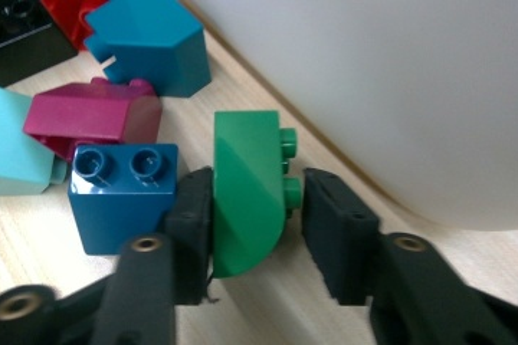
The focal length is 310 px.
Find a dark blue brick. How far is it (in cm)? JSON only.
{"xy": [121, 197], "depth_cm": 7.4}
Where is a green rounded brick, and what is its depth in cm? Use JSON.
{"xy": [248, 194], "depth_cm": 7.6}
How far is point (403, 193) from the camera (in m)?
0.097
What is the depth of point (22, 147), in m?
0.106
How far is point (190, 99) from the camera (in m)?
0.132
